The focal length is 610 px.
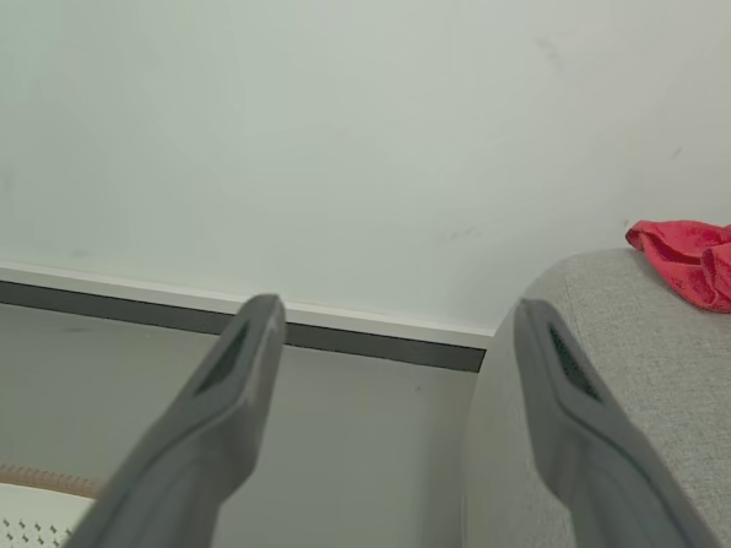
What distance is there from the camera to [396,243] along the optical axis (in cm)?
75.1

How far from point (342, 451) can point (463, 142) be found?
38.3 centimetres

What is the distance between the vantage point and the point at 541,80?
622 mm

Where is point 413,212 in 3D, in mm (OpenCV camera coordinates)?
(59, -74, 725)

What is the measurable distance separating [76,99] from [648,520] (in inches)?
30.64

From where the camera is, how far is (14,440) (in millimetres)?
688

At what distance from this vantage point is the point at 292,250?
2.554 ft

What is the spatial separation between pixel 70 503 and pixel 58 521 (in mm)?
25

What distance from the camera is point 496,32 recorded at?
1.985 feet

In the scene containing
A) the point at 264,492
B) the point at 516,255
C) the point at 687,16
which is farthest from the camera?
the point at 516,255

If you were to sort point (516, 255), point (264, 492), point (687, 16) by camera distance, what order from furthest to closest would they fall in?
point (516, 255)
point (264, 492)
point (687, 16)

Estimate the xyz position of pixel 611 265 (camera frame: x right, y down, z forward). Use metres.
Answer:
(0.183, -0.006, 0.437)

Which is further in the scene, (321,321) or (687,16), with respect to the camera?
(321,321)

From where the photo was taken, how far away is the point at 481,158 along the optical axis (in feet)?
2.222

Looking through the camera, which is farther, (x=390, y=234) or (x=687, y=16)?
(x=390, y=234)

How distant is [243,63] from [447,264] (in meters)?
0.333

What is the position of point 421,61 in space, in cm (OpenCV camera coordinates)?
(5.9, -22.4, 63.2)

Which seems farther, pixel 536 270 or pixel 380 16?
pixel 536 270

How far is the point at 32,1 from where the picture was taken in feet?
2.168

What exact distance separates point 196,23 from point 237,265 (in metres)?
0.298

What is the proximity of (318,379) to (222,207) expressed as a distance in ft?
0.835

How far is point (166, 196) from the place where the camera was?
30.09 inches

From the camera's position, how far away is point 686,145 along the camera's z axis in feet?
2.073
